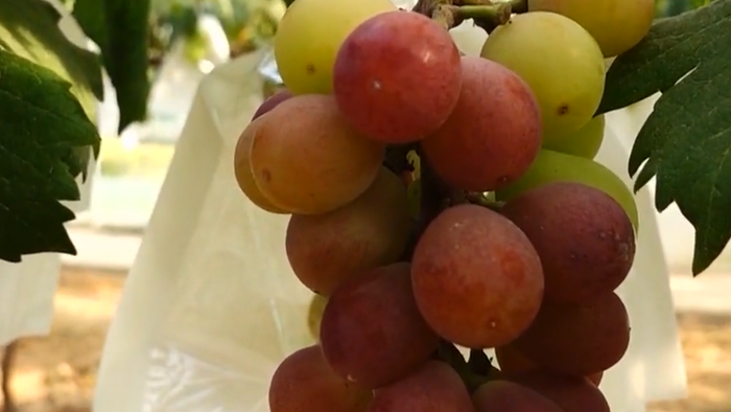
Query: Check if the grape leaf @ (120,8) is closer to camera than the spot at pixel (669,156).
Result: no
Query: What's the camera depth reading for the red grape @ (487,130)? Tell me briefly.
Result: 211 millimetres.
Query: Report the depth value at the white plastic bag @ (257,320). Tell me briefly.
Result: It's roughly 342 millimetres from the lens.
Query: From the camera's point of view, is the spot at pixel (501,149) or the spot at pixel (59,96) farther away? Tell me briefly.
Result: The spot at pixel (59,96), it's more distant.
